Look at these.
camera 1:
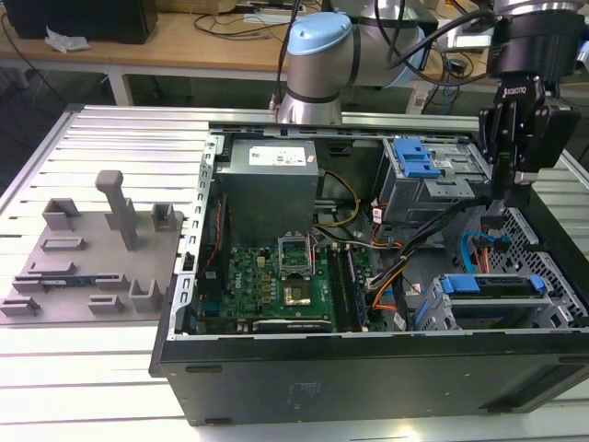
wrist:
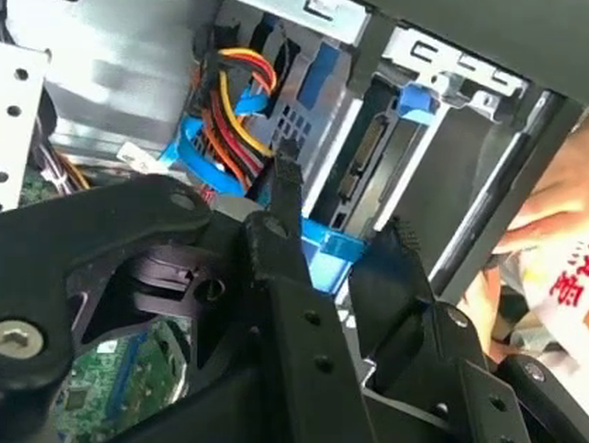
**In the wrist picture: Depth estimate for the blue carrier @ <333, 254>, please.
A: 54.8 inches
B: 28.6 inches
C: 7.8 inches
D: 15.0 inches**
C

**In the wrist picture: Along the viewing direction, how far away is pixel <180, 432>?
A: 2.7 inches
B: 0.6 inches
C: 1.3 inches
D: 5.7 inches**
A

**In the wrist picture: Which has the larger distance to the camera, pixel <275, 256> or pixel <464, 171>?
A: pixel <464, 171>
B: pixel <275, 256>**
A

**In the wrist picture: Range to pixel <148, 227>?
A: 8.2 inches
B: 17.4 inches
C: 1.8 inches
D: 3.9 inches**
D

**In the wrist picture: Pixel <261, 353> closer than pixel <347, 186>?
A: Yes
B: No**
A

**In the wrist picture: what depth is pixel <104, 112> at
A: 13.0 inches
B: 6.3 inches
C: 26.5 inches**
A

